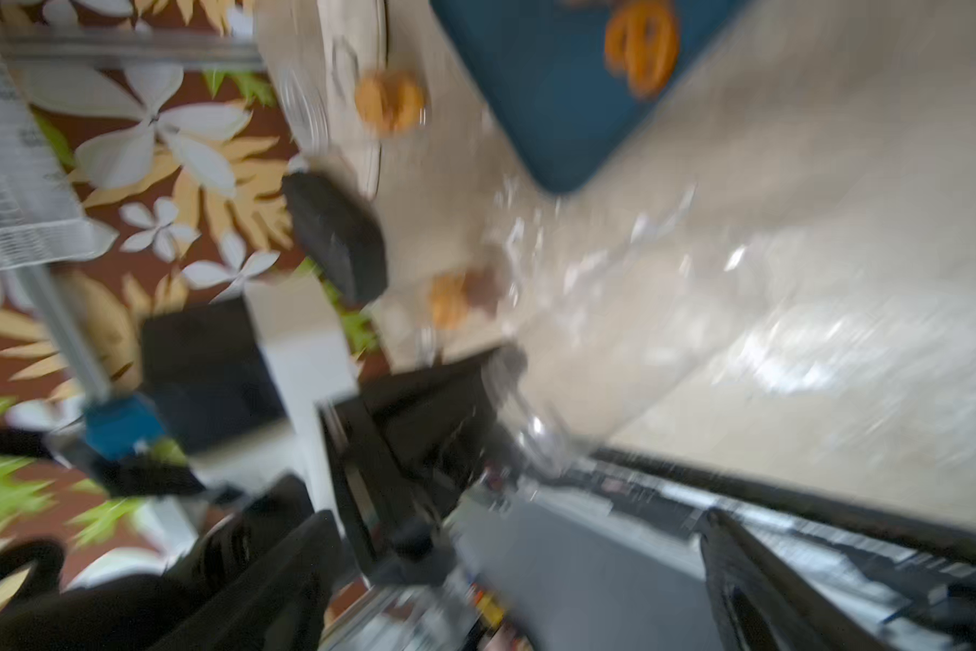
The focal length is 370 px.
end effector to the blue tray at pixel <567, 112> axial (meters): 0.24
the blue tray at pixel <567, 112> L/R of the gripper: right
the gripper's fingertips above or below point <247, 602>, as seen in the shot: above
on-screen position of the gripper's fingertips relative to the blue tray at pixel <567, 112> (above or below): below
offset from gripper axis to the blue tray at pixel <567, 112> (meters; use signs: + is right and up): [0.03, 0.10]
